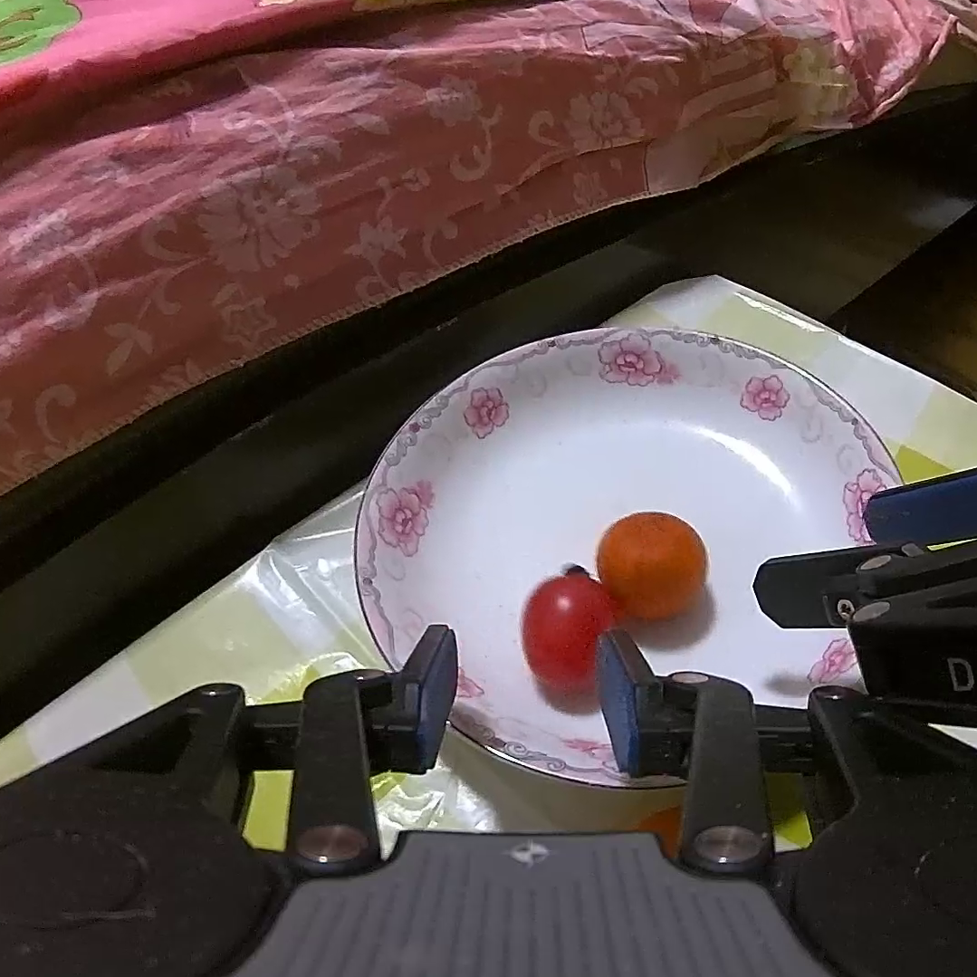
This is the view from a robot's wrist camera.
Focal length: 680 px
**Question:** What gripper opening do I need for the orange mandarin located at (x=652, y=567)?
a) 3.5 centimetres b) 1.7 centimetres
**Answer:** a

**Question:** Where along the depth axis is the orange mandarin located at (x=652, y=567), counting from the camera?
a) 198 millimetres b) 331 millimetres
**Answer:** a

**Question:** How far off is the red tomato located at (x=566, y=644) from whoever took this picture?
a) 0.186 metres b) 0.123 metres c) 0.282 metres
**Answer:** a

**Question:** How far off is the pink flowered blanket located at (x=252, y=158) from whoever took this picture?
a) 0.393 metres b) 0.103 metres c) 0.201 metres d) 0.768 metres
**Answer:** c

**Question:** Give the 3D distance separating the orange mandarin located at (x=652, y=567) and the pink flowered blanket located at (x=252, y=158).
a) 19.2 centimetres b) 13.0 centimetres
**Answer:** a

